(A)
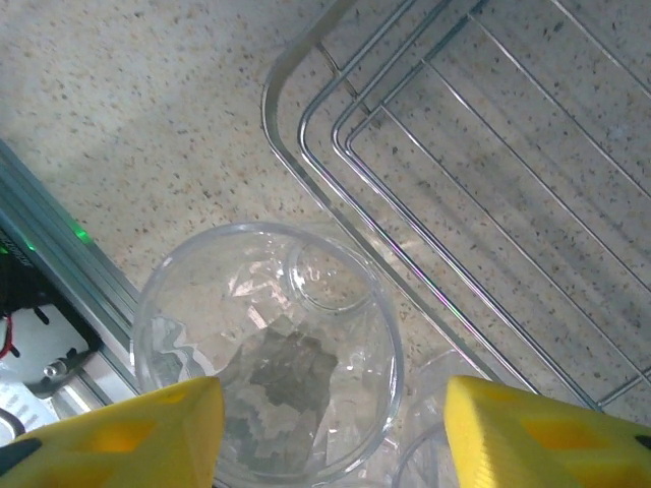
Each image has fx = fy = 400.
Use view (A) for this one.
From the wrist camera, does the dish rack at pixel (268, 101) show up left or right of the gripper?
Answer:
left
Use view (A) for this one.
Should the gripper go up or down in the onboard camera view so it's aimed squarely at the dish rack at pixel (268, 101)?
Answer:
up
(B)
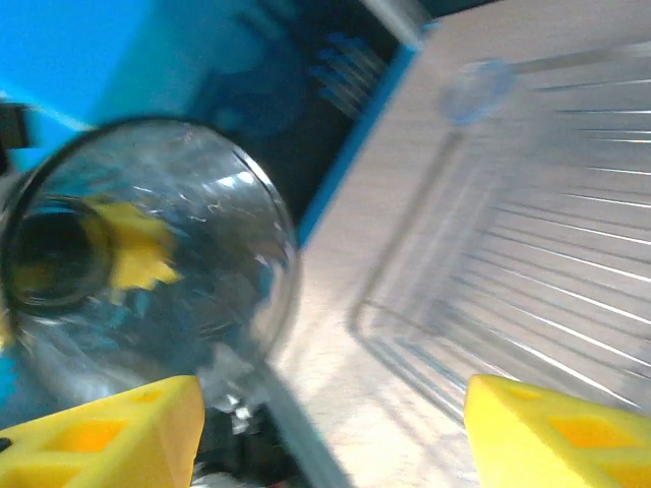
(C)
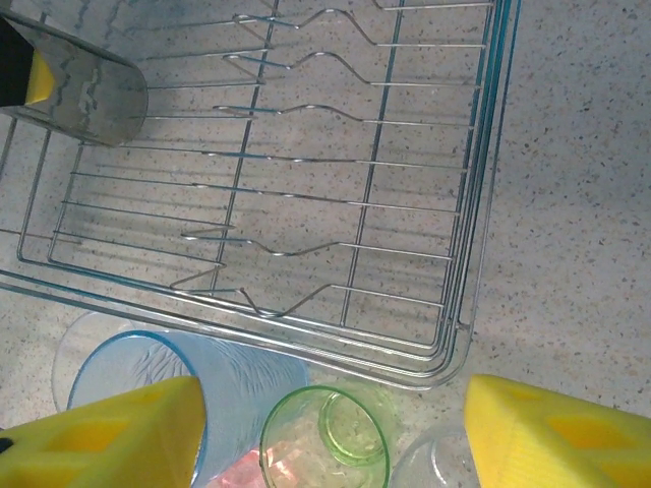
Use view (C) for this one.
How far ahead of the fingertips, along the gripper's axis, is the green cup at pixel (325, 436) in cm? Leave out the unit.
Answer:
12.8
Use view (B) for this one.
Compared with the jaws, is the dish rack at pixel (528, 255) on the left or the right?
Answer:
right
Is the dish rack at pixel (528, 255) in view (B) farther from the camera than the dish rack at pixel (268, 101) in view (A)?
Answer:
Yes.
